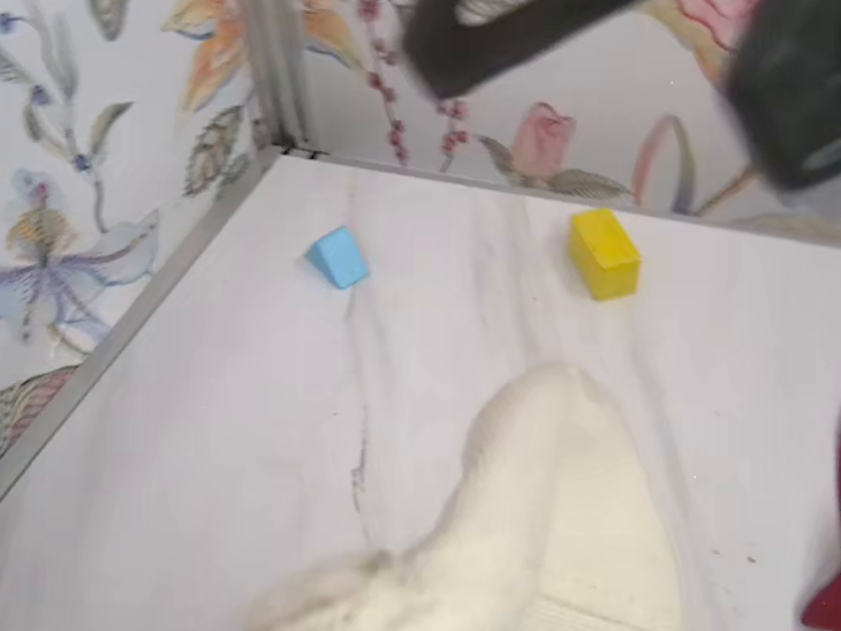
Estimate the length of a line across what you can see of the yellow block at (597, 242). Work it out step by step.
Real size ≈ 6.8 cm
Endpoints: (580, 211), (627, 295)
Apparent size = sqrt((627 - 580)^2 + (295 - 211)^2) = 96 px
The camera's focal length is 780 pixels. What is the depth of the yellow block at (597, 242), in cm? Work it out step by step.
Distance from the camera = focal length * real size / apparent size = 780 * 6.8 / 96 = 55.2 cm
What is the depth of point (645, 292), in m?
0.556
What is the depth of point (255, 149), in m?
0.758
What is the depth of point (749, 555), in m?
0.423
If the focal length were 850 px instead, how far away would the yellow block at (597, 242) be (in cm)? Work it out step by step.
Distance from the camera = focal length * real size / apparent size = 850 * 6.8 / 96 = 60.2 cm
